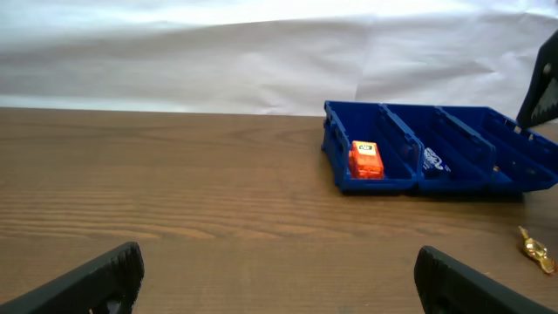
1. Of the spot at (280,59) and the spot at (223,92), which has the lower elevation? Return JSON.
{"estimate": "spot at (223,92)"}
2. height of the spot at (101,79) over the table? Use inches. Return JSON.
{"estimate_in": 2.6}
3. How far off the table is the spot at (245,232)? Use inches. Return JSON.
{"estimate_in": 0.0}
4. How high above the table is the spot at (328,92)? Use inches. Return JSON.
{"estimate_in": 2.3}
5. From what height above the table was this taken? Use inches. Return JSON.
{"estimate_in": 9.8}
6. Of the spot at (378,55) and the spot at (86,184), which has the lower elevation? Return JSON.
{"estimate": "spot at (86,184)"}
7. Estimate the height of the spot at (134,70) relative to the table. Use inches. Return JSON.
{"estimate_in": 3.4}
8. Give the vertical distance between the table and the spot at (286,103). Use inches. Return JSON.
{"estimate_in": 1.2}
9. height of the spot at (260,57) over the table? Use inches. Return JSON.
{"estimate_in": 4.8}
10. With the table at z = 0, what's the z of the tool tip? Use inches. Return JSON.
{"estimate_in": 6.6}
